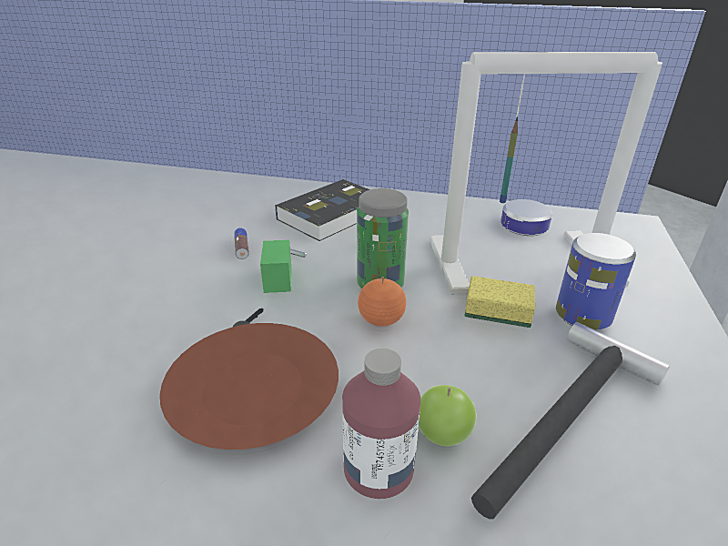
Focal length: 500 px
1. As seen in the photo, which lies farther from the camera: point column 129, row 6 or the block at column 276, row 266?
point column 129, row 6
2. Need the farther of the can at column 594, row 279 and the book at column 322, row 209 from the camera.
the book
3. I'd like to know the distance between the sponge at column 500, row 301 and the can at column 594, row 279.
~11.5 cm
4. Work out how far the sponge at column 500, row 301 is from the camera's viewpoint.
~65.7 cm
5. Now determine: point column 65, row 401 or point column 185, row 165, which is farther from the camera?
point column 185, row 165
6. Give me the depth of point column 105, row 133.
~131.3 cm
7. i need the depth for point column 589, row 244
~63.1 cm
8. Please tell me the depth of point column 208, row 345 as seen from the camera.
~60.7 cm
